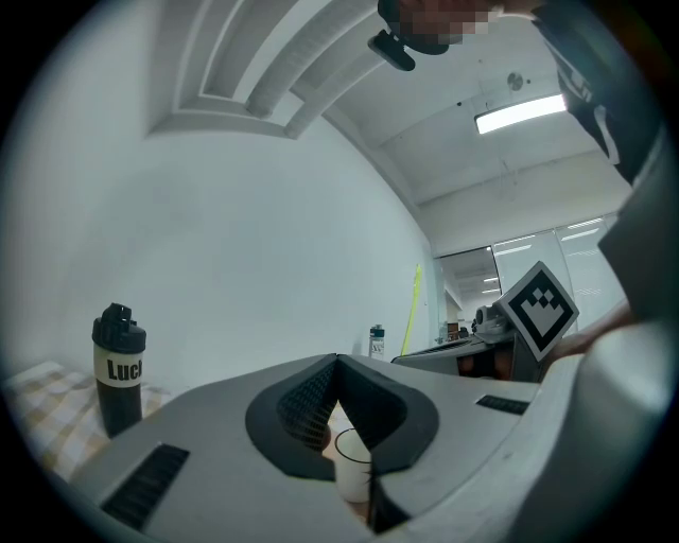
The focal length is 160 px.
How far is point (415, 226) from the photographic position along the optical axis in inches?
76.84

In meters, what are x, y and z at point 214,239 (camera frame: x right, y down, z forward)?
(-0.373, -0.095, 0.399)

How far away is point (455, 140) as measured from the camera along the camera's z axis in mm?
1579

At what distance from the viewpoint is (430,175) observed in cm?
227.2

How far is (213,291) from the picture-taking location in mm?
378

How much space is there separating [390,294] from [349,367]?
1.072m

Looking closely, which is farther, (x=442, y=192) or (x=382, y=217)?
(x=442, y=192)

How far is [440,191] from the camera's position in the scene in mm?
2483

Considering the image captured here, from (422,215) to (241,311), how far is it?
10.931ft

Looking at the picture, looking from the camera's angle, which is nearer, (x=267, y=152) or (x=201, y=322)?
(x=201, y=322)

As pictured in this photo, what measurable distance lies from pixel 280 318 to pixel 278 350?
0.107 m

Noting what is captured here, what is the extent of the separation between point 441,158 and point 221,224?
291.5 centimetres

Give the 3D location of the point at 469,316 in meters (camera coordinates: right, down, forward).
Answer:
(4.462, 1.576, 4.558)

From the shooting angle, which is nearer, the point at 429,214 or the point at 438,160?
the point at 438,160

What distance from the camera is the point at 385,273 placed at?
3.565 ft

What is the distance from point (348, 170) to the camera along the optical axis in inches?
39.70

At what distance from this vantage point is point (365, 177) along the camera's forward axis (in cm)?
117.9

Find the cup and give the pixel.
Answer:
[350, 467]
